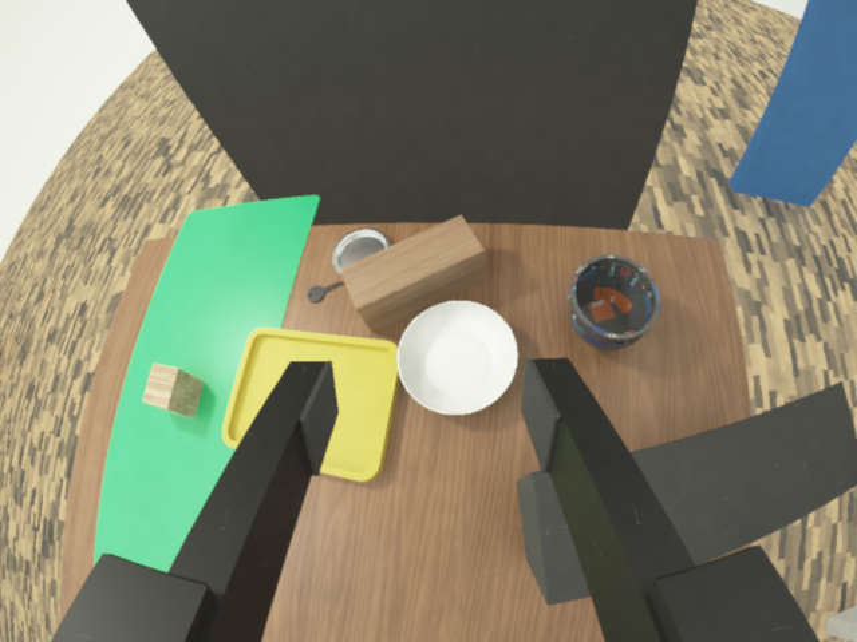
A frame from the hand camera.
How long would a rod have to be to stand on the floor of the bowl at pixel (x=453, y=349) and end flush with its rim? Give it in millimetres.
23
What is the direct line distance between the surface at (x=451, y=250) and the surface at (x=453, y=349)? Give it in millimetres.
91
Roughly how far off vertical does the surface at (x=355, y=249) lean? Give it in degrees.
89
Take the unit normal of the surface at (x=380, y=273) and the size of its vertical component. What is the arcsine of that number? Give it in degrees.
90
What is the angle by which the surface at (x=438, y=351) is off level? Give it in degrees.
1
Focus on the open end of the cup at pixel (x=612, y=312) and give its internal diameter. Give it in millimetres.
72
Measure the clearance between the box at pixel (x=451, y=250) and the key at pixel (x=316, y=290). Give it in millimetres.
24
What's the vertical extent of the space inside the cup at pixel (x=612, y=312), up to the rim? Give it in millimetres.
54
